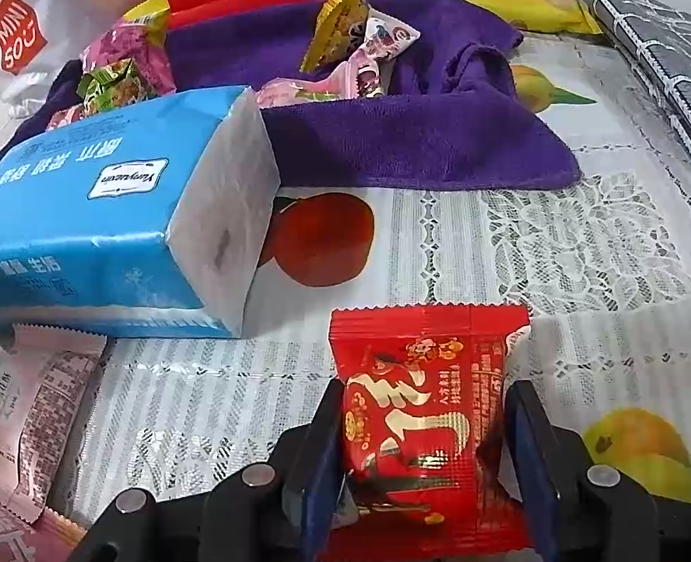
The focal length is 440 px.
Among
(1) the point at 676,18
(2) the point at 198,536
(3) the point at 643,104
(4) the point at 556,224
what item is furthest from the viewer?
(1) the point at 676,18

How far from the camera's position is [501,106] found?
0.169 metres

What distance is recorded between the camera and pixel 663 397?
10.6cm

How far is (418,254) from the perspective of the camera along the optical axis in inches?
6.34

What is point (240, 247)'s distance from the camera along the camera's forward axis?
15.3cm

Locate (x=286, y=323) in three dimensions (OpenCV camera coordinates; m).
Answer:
(-0.021, 0.015, 0.150)

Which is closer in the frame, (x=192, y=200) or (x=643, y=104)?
(x=192, y=200)

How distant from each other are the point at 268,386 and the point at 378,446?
0.054 m

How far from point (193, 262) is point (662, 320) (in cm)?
15.4

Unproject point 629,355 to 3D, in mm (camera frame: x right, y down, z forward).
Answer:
(90, 25, 118)

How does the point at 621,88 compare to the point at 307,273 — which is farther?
the point at 621,88

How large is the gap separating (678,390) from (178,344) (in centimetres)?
17.3

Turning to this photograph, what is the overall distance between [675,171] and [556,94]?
9.0cm

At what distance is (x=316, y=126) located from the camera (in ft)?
0.582

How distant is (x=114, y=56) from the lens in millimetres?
257

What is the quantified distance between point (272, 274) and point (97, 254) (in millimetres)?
70

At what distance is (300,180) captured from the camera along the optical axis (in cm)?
19.6

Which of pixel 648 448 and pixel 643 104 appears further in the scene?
pixel 643 104

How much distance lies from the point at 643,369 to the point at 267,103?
0.202 metres

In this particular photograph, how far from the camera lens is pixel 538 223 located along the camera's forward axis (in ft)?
0.531

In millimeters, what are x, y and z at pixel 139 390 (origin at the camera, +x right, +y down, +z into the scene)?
(-76, 38, 142)

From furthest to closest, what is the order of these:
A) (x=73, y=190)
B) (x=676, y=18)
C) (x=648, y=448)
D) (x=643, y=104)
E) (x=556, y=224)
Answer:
(x=676, y=18), (x=643, y=104), (x=556, y=224), (x=73, y=190), (x=648, y=448)

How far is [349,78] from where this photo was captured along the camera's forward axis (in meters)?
0.211
